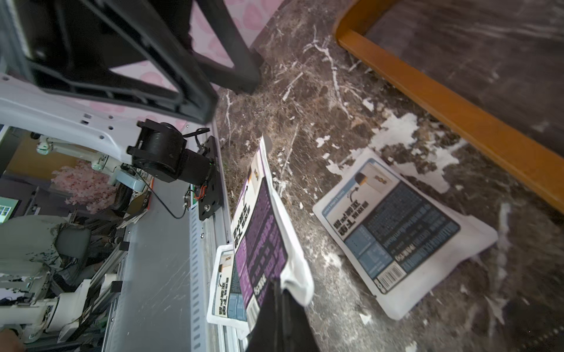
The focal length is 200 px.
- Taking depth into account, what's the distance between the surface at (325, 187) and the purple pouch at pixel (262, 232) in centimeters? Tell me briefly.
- Close to 13.9 centimetres.
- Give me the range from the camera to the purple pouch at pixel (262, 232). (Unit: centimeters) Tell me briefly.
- About 12.6 centimetres from the camera.
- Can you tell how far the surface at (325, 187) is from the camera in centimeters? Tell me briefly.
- Its depth is about 24.5 centimetres.
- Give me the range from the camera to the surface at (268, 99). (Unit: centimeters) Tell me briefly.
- Depth: 39.4 centimetres.
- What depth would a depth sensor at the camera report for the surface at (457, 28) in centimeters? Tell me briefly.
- Maybe 20.1 centimetres.
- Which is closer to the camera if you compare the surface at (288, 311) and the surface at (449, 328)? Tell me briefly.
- The surface at (288, 311) is nearer.
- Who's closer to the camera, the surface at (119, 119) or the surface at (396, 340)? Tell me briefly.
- The surface at (396, 340) is closer.
